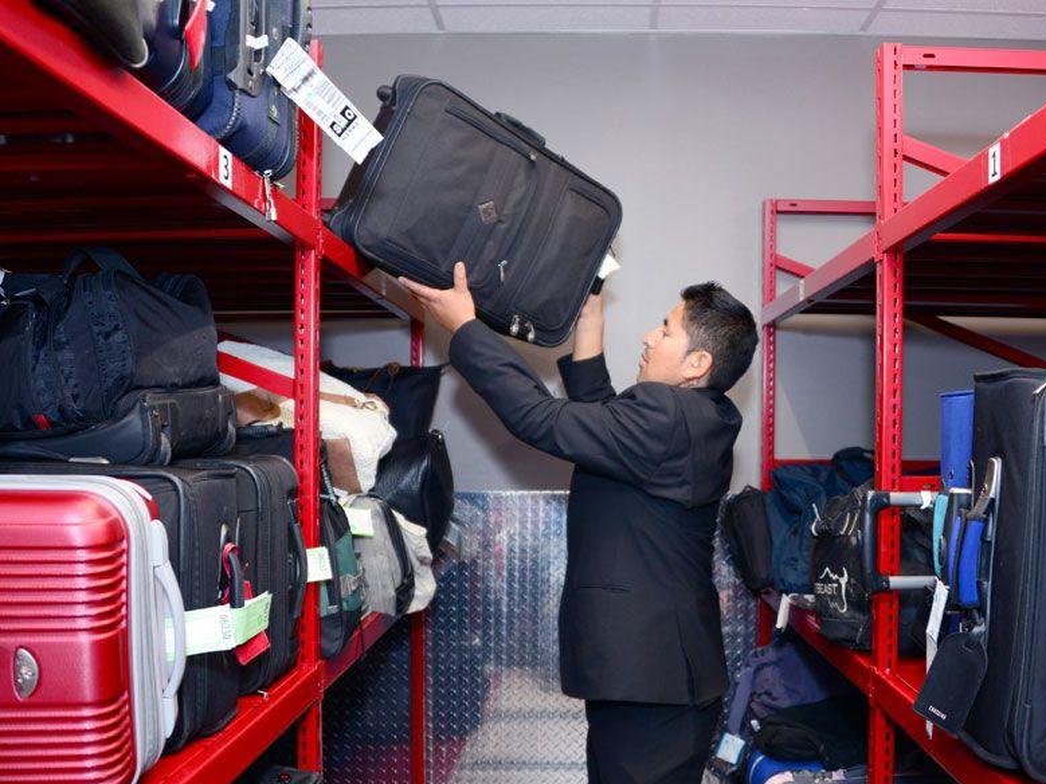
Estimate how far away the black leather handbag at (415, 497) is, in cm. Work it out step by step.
Endpoints: (433, 429), (433, 555)
Real size ≈ 36.4 cm
Apparent size = 555 - 429 = 126 px
Focal length ≈ 800 px
Distance = focal length * real size / apparent size = 800 * 36.4 / 126 = 231.1 cm
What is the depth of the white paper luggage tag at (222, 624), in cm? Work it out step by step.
Endpoints: (184, 636), (269, 616)
Real size ≈ 13.0 cm
Apparent size = sqrt((269 - 184)^2 + (636 - 616)^2) = 87 px
Distance = focal length * real size / apparent size = 800 * 13.0 / 87 = 119.5 cm
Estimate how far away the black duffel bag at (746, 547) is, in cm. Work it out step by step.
Endpoints: (742, 489), (757, 596)
Real size ≈ 37.2 cm
Apparent size = sqrt((757 - 742)^2 + (596 - 489)^2) = 108 px
Distance = focal length * real size / apparent size = 800 * 37.2 / 108 = 275.6 cm
